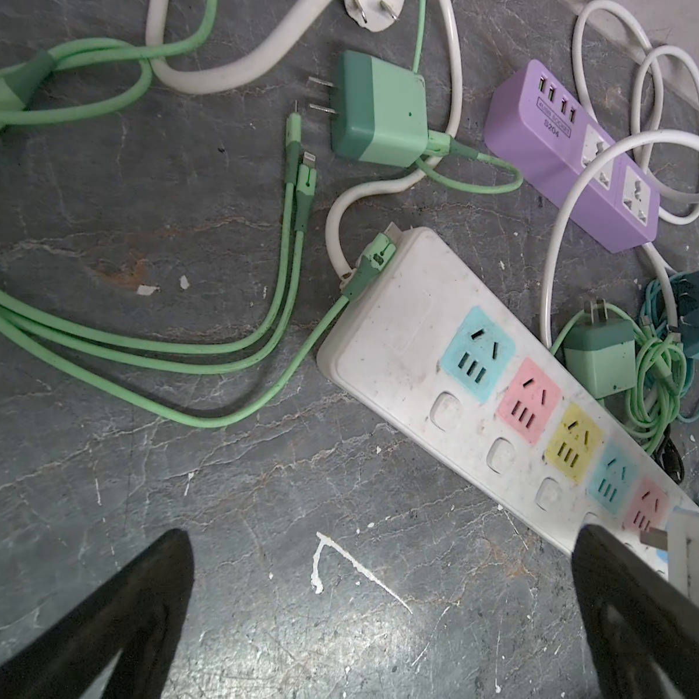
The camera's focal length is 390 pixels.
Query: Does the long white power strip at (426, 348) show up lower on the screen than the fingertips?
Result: No.
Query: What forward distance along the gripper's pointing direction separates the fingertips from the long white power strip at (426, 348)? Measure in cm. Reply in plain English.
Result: Something like 9.8 centimetres.
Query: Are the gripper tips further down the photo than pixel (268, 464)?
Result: Yes.
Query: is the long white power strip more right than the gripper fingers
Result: yes
